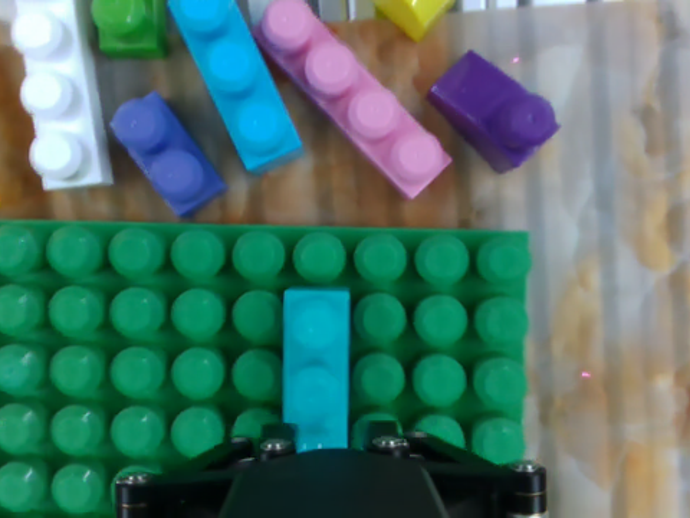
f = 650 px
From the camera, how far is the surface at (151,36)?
Looks like 0.351 m.

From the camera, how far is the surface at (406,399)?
Looks like 0.346 m.

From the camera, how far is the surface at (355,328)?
Looks like 0.344 m.

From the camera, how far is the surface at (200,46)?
Looks like 0.329 m.

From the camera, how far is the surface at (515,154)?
Looks like 0.337 m.

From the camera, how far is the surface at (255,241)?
Looks like 0.334 m.

